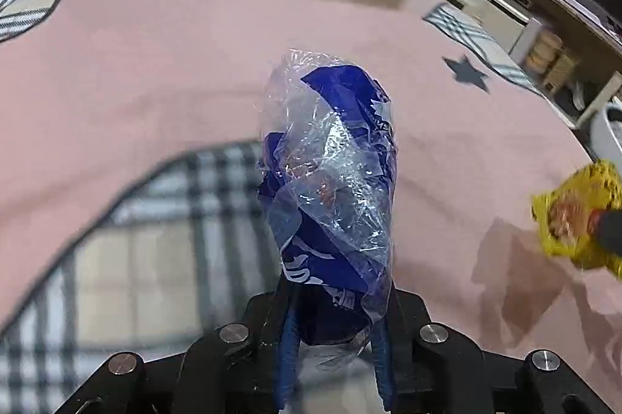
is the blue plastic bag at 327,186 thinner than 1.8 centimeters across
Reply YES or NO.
NO.

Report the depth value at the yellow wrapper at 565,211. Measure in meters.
0.155 meters.

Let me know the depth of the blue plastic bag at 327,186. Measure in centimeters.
10.2 centimeters.

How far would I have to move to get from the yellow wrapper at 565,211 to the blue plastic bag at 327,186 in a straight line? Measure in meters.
0.128 meters.

